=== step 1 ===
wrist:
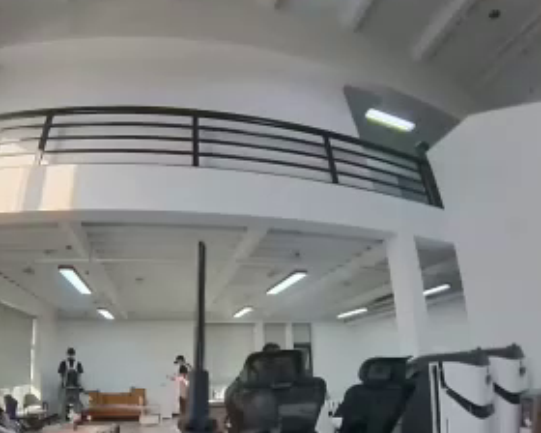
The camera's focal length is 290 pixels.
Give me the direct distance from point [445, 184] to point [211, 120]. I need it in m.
2.98
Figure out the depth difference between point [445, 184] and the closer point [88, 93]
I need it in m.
0.76
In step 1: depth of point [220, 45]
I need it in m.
4.04
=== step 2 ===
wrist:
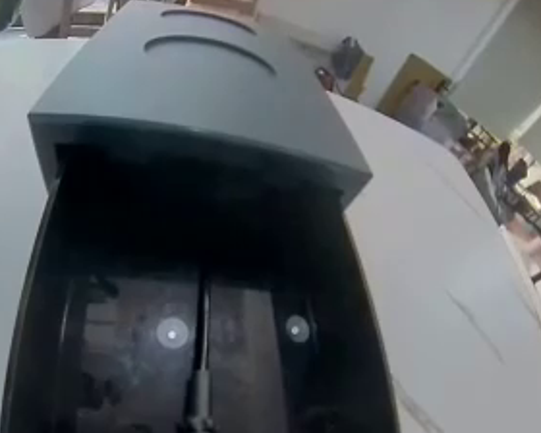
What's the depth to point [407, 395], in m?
0.16
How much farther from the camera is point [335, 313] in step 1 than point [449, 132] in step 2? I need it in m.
2.92
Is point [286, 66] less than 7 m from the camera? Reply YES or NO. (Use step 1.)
YES
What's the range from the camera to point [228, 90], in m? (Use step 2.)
0.15
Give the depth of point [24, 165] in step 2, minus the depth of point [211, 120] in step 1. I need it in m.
-3.16
